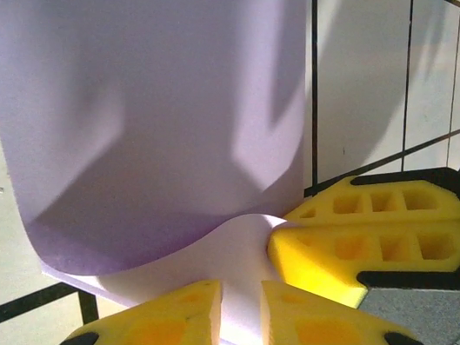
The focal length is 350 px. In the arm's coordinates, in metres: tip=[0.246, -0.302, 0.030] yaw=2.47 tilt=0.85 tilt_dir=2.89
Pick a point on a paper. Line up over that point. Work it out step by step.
Paper: at (145, 80)
Spot straight below the gripper: (199, 277)
Offset right in the image: about -0.014 m
Offset up in the image: about 0.058 m
Image right, in the arm's axes = (cos(yaw), sin(yaw)) = (cos(2.47), sin(2.47)) = (-0.783, 0.622)
Image up, in the arm's axes = (-sin(yaw), cos(yaw)) = (-0.622, -0.783)
Move = offset right * image right + offset up * image up = -0.014 * (-0.783, 0.622) + 0.058 * (-0.622, -0.783) = (-0.025, -0.054) m
Goal = tip + move = (0.246, -0.302) + (-0.025, -0.054) = (0.221, -0.356) m
Distance to move = sqrt((-0.025)^2 + (-0.054)^2) = 0.060 m
Already lined up (within 0.02 m)? 0.060 >= 0.02, so no
